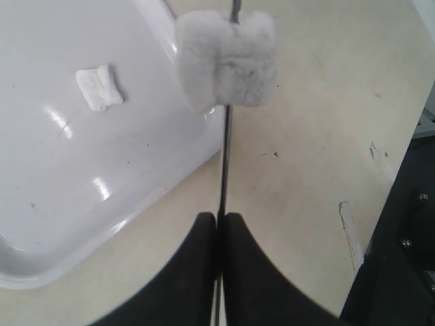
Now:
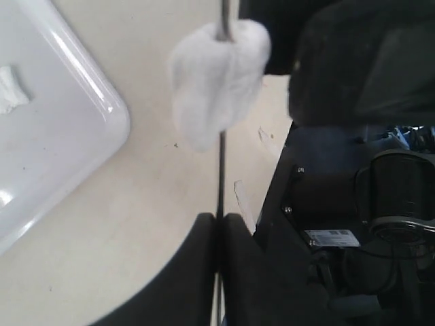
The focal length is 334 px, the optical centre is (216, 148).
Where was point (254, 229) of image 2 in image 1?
[362, 260]
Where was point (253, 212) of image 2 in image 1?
[361, 241]
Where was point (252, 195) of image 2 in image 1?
[360, 220]
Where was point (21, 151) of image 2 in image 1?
[126, 145]
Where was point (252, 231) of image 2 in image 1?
[359, 263]
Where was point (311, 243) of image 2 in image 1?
[434, 288]
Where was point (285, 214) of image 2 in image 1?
[403, 247]
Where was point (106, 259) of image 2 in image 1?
hidden
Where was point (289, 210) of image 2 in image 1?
[408, 243]
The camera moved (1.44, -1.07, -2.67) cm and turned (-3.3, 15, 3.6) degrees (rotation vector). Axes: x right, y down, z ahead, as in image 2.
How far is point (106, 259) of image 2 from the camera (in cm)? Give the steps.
Same point in image 1: hidden, so can't triangulate
Depth by eye ≈ 26.5 cm
